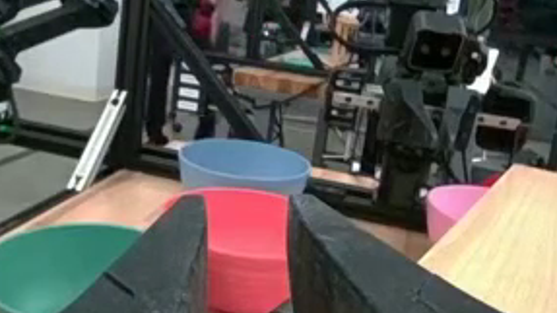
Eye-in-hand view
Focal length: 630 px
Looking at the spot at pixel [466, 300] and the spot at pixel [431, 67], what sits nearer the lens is the spot at pixel [466, 300].
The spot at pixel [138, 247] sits 0.08m from the camera.
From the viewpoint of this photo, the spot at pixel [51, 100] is 4.72m away.
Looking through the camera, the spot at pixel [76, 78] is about 4.78m away.
